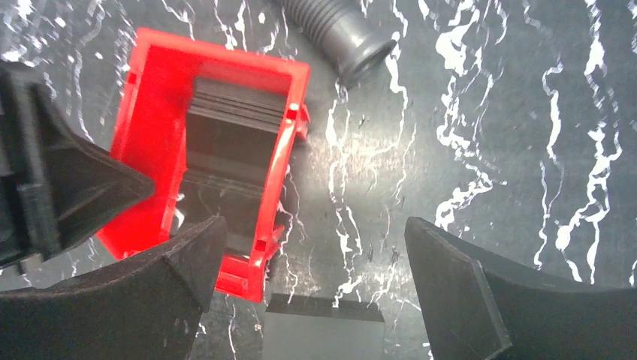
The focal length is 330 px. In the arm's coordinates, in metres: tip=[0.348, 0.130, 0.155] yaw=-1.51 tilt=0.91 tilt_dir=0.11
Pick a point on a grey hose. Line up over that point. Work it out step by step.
Grey hose: pixel (353, 37)
Going straight down, the gripper lands at: (324, 210)
Error right in the image: about 0.024 m
Error up in the image: about 0.132 m
Image right, in the arm's axes = (cos(yaw), sin(yaw)) = (cos(-1.51), sin(-1.51)) = (0.061, -0.998)
Image up, in the arm's axes = (-sin(yaw), cos(yaw)) = (0.998, 0.061)
Move = error right * image right + error up * image up = 0.024 * (0.061, -0.998) + 0.132 * (0.998, 0.061) = (0.133, -0.016) m
New position = tip + move = (0.348, 0.130) + (0.133, -0.016) = (0.481, 0.114) m
Distance to move = sqrt(0.133^2 + (-0.016)^2) = 0.134 m
Lined up to begin with (within 0.02 m)? 0.134 >= 0.02, so no
